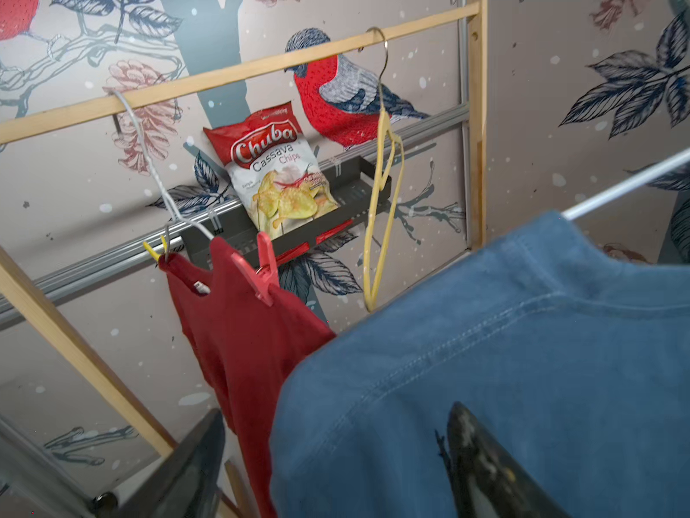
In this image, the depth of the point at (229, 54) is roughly 51.7 cm.
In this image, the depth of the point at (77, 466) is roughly 57.8 cm.
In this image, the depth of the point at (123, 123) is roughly 46.4 cm.
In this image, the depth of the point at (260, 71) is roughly 27.3 cm.
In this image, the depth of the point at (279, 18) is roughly 54.1 cm.
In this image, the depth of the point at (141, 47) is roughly 44.8 cm.
